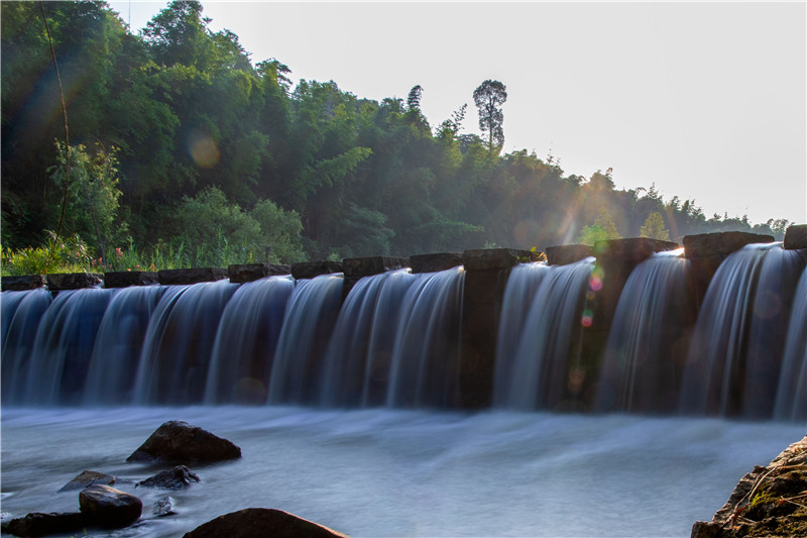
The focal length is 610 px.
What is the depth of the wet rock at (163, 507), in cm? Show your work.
Opposite edges: (152, 511), (176, 511)
Actual size: about 13.7 cm
Apparent size = 176 - 152 = 24 px
Distance from the camera = focal length * actual size / apparent size = 610 * 13.7 / 24 = 348.2 cm
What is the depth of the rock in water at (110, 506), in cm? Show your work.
Opposite edges: (78, 505), (142, 505)
Actual size: about 33.9 cm
Apparent size = 142 - 78 = 64 px
Distance from the camera = focal length * actual size / apparent size = 610 * 33.9 / 64 = 323.1 cm
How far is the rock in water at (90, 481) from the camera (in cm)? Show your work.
Opposite edges: (58, 490), (115, 481)
Actual size: about 38.0 cm
Apparent size = sqrt((115 - 58)^2 + (490 - 481)^2) = 58 px
Distance from the camera = focal length * actual size / apparent size = 610 * 38.0 / 58 = 399.7 cm
